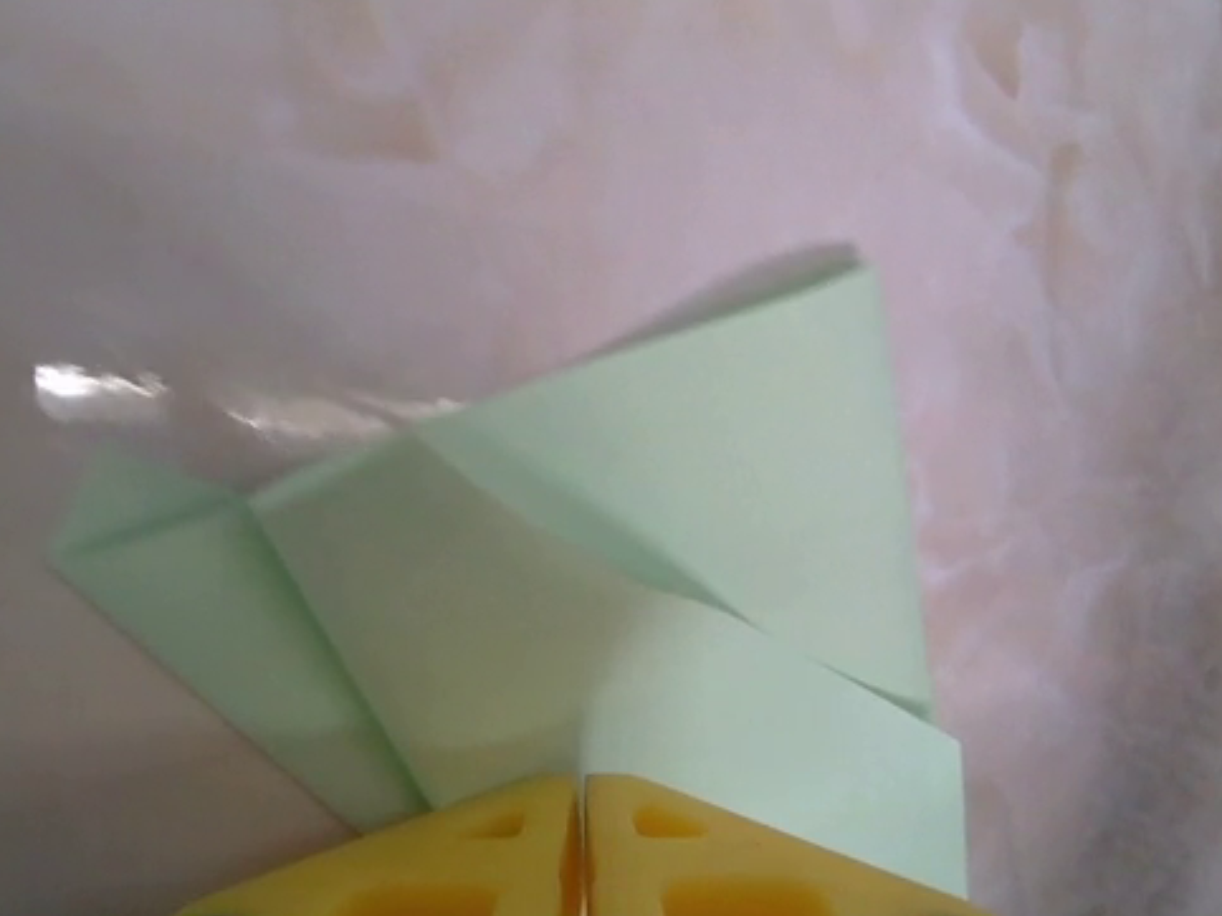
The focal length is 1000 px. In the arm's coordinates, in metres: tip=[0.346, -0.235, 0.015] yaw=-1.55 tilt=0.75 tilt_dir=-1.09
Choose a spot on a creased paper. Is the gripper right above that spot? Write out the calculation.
Creased paper: at (638, 525)
Going straight down, the gripper lands at: (563, 810)
Error right in the image ≈ 0.009 m
Error up in the image ≈ 0.027 m
Image right, in the arm's axes = (cos(yaw), sin(yaw)) = (cos(-1.55), sin(-1.55)) = (0.021, -1.000)
Image up, in the arm's axes = (-sin(yaw), cos(yaw)) = (1.000, 0.021)
Move = error right · image right + error up · image up = 0.009 · (0.021, -1.000) + 0.027 · (1.000, 0.021) = (0.027, -0.008) m
Target = tip + move = (0.346, -0.235) + (0.027, -0.008) = (0.373, -0.243) m
Length of the move = √(0.027² + (-0.008)²) = 0.028 m
Lined up (within 0.02 m)? 0.028 ≥ 0.02, so no
